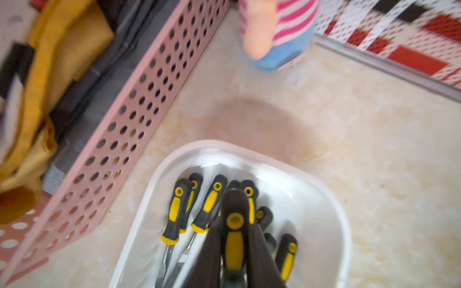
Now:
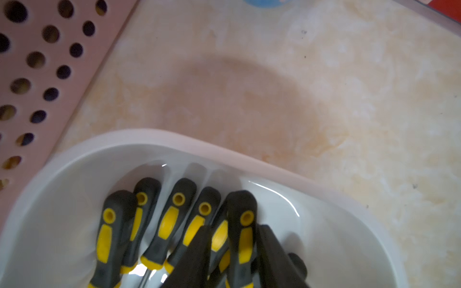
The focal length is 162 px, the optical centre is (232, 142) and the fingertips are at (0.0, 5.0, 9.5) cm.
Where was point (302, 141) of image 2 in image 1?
[296, 152]
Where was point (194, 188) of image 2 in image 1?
[226, 180]
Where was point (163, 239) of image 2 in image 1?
[206, 212]
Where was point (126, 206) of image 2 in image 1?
[189, 186]
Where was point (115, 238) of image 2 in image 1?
[181, 206]
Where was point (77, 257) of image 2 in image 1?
[156, 217]
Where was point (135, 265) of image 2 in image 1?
[186, 229]
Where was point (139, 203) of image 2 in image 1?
[192, 188]
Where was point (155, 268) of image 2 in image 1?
[200, 232]
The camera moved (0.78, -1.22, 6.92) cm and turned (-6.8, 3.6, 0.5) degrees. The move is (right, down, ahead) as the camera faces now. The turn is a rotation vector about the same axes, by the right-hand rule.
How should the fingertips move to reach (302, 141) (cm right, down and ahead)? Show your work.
In image 1: (296, 152)
Lens distortion: small
Corrected for the turn = (296, 152) rotated by (6.8, -3.6, -0.5) degrees = (284, 132)
Shift in x = 284 − 302 = -18 px
Pixels from centre = 284 − 232 = 52 px
Depth = (focal length × move right − pixels from centre × move ahead) / shift = (162 × 0.78 − 52 × 6.92) / (-18) = (126.36 − 359.84) / (-18) = -233.48 / (-18) = 13.0 cm
Right of the camera = (x − centre x) × depth / focal length = (302 − 232) × 13.0 / 162 = 5.6 cm
Down from the camera = (y − centre y) × depth / focal length = (141 − 142) × 13.0 / 162 = -0.1 cm
From the fingertips = (right, down, depth) − fingertips = (5.6, -0.1, 13.0) − (0.0, 5.0, 9.5) = (5.6, -5.1, 3.5) cm
Would the fingertips close on that exact spot? no
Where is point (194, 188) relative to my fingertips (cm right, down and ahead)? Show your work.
In image 1: (226, 180)
Lens distortion: small
Corrected for the turn = (226, 180) rotated by (6.8, -3.6, -0.5) degrees = (216, 160)
Shift in y = 160 − 188 = -28 px
Pixels from centre = 160 − 142 = 18 px
Depth = (focal length × move down − pixels from centre × move ahead) / shift = (162 × (-1.22) − 18 × 6.92) / (-28) = (-197.64 − 124.56) / (-28) = -322.2 / (-28) = 11.5 cm
Right of the camera ≈ -2.8 cm
Down from the camera ≈ 3.1 cm
From the fingertips = (right, down, depth) − fingertips = (-2.8, 3.1, 11.5) − (0.0, 5.0, 9.5) = (-2.8, -1.9, 2.0) cm
Would the fingertips close on that exact spot? no
